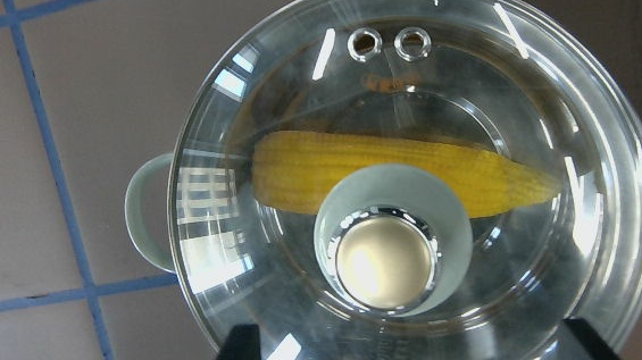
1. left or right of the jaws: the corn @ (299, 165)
left
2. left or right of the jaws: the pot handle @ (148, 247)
left
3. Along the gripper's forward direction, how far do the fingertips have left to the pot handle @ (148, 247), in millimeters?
141 millimeters
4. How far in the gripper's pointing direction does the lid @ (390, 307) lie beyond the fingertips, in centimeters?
4.3 centimeters
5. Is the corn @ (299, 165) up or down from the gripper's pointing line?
up
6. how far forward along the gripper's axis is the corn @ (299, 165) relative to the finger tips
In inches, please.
6.0 inches
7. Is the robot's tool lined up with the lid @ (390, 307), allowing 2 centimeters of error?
yes
